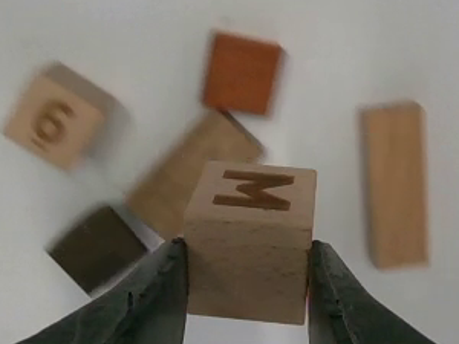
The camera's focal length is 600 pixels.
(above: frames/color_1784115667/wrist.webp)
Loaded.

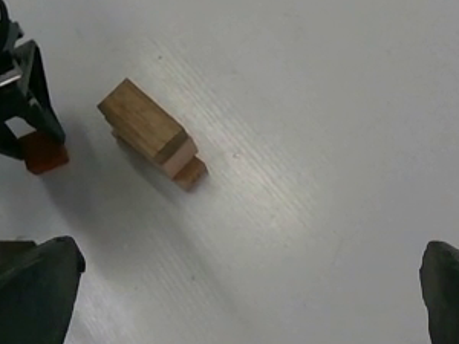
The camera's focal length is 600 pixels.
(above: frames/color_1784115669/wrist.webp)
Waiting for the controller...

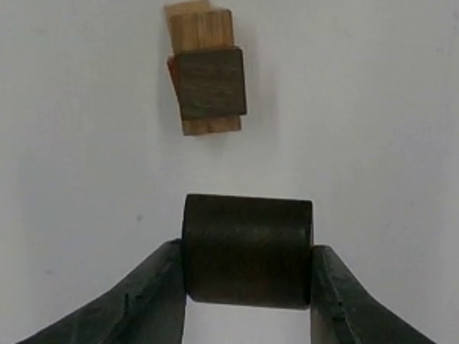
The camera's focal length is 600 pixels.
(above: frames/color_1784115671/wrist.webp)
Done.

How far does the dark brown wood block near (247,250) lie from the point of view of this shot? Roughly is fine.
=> 5 inches.
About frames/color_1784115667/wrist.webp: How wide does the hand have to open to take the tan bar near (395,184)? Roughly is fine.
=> 1 inch.
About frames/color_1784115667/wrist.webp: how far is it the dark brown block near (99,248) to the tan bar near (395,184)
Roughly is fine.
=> 5 inches.
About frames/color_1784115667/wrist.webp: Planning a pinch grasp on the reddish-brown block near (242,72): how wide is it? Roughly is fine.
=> 1 inch.
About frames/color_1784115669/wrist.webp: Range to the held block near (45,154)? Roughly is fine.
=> 18 inches.
